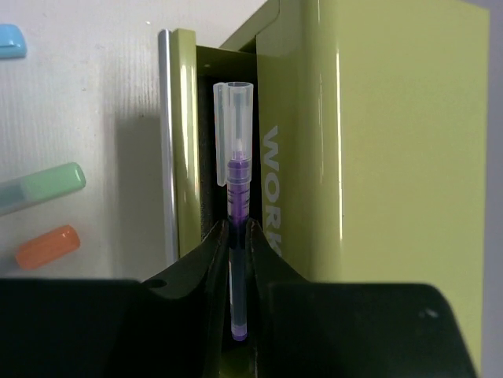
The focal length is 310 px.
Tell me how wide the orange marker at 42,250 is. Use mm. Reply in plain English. The real width of the orange marker at 42,250 is roughly 23 millimetres.
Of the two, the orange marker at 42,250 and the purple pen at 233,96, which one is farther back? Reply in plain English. Comparing the purple pen at 233,96 and the orange marker at 42,250, the more distant object is the orange marker.
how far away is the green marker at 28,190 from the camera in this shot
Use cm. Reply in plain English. The range from the camera to the green marker at 28,190 is 24.6 centimetres.
